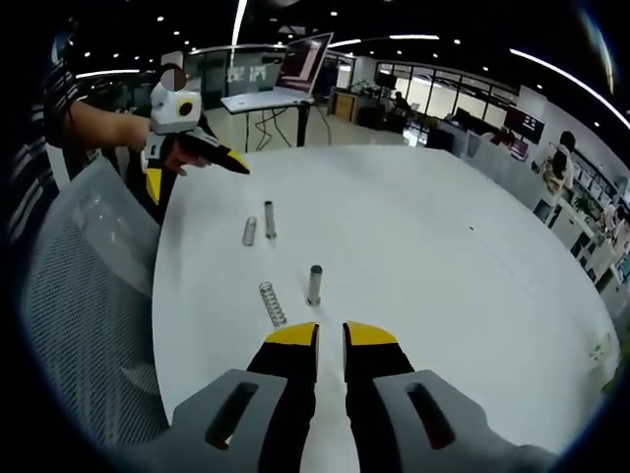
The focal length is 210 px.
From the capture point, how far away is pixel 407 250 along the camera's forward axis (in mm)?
311

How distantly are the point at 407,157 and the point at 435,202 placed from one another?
1.076 ft

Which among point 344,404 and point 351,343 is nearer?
point 351,343

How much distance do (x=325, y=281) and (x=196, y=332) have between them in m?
0.166

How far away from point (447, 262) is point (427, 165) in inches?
20.28

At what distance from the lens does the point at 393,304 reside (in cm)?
23.4

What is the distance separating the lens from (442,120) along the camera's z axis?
366.5cm

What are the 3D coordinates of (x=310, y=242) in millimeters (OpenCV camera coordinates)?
(-18, 14, 302)

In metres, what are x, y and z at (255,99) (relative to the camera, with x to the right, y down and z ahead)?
(-0.226, -0.450, 0.569)

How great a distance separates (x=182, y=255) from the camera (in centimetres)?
25.0

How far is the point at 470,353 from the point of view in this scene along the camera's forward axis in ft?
0.583

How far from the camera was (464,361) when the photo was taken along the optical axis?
0.171m

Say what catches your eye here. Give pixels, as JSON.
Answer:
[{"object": "mesh chair", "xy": [90, 297]}]

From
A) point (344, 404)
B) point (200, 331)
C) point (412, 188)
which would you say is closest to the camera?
point (344, 404)

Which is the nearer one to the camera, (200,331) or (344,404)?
(344,404)

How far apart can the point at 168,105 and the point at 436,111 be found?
5733 millimetres

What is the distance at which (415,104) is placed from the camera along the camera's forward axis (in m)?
4.318

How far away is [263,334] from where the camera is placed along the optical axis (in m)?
0.190
